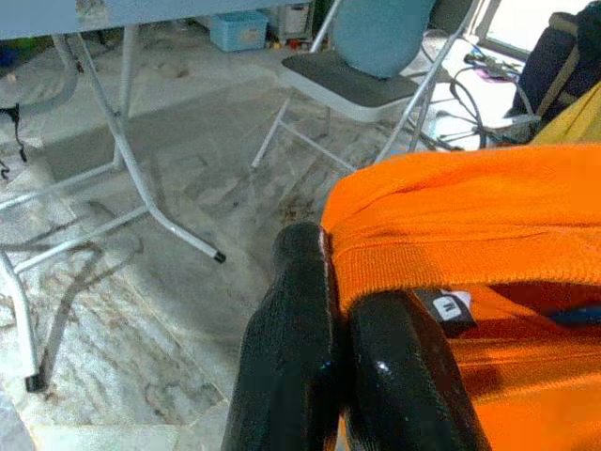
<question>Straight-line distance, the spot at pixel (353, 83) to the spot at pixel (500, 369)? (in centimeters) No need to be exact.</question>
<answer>My estimate is 107 cm.</answer>
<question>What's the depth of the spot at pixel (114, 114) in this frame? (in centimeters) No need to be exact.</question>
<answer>85 cm or so.</answer>
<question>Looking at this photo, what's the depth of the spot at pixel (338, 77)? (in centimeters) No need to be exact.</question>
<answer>Somewhere near 107 cm.</answer>
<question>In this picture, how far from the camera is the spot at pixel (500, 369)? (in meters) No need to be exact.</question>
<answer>Maybe 0.09 m.</answer>
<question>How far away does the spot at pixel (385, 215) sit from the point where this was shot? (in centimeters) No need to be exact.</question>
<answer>9 cm or so.</answer>
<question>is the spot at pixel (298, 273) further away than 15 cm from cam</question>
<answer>No</answer>
